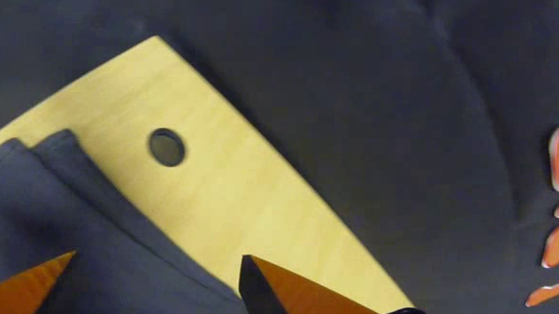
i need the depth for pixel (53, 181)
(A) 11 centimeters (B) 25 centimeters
B
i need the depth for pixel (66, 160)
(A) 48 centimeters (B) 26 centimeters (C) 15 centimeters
B
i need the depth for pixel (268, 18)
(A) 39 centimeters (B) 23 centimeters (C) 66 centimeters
A
